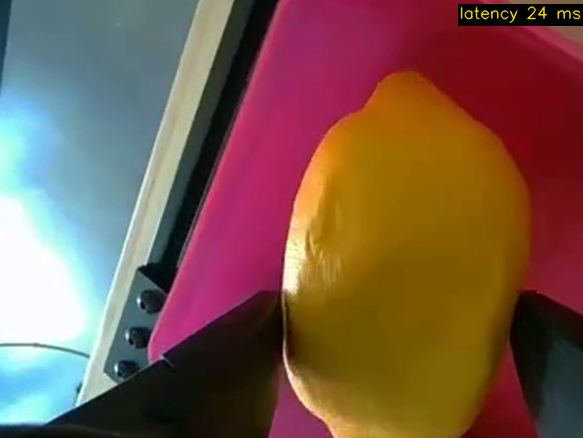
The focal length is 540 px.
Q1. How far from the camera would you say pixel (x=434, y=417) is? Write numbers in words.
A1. nine centimetres

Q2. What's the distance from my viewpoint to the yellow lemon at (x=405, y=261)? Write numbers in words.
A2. nine centimetres

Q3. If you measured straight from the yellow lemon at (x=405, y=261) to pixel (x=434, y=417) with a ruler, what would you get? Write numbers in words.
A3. three centimetres

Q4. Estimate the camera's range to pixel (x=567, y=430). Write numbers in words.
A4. eight centimetres

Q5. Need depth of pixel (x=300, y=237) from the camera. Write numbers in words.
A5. nine centimetres

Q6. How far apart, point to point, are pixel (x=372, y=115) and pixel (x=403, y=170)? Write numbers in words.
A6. one centimetre

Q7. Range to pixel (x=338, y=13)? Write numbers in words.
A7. eight centimetres

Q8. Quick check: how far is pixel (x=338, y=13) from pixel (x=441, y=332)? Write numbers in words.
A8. five centimetres

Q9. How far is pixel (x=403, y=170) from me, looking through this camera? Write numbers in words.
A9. nine centimetres

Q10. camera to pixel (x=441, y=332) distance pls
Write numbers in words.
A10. nine centimetres

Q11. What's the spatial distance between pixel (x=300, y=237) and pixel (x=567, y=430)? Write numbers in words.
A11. five centimetres

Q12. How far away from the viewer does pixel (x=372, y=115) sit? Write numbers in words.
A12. nine centimetres

